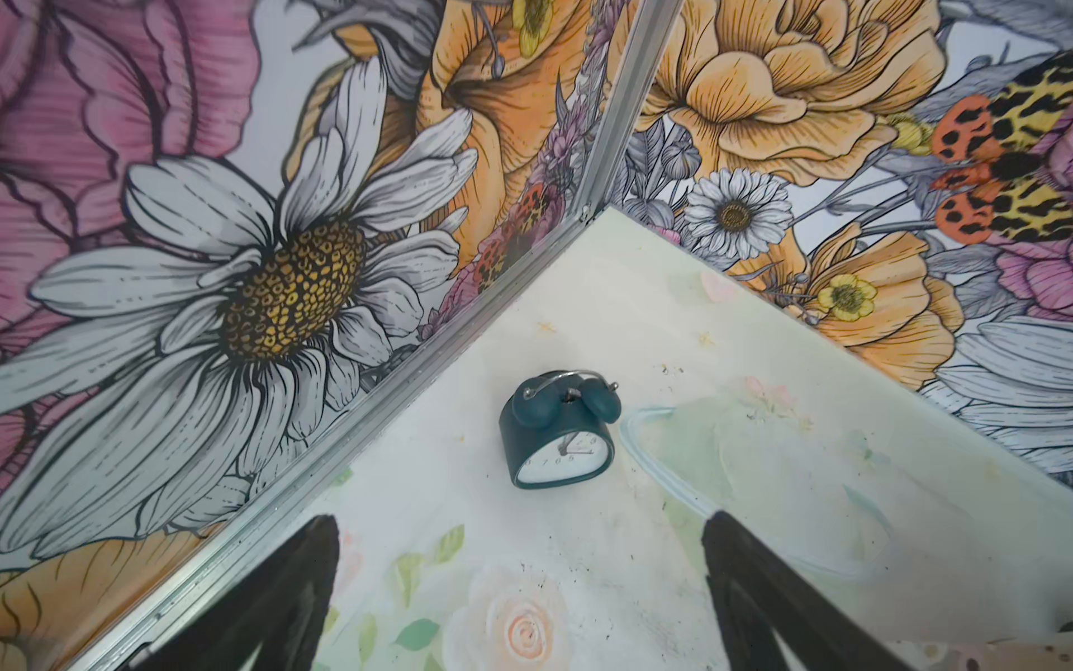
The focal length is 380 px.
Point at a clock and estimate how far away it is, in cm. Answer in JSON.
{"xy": [558, 429], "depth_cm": 28.1}
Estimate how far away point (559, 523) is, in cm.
30.5
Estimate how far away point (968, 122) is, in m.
0.346
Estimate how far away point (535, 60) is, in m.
0.300
